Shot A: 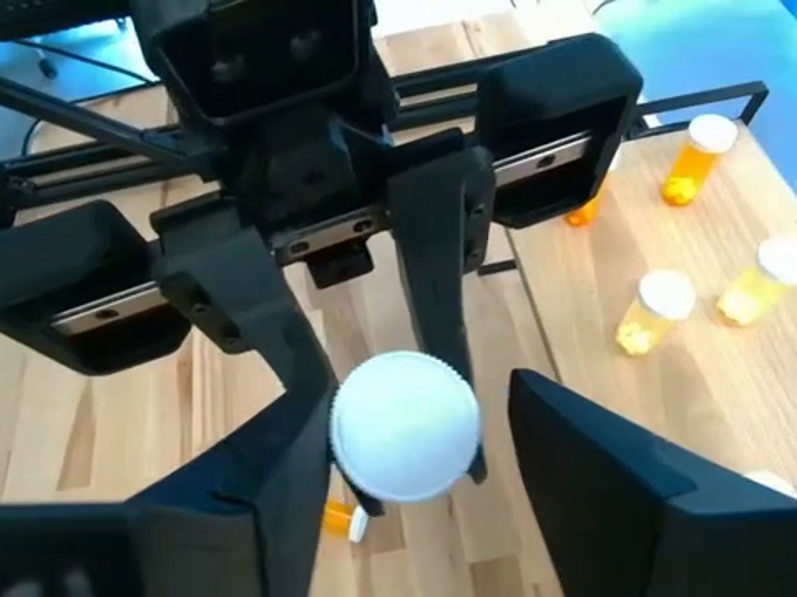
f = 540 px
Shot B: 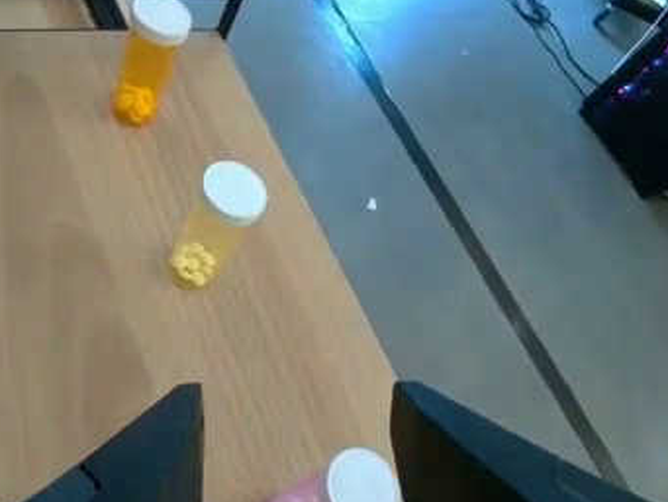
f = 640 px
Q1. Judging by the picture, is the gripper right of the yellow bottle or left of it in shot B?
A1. right

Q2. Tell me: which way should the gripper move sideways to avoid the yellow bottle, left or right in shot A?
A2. left

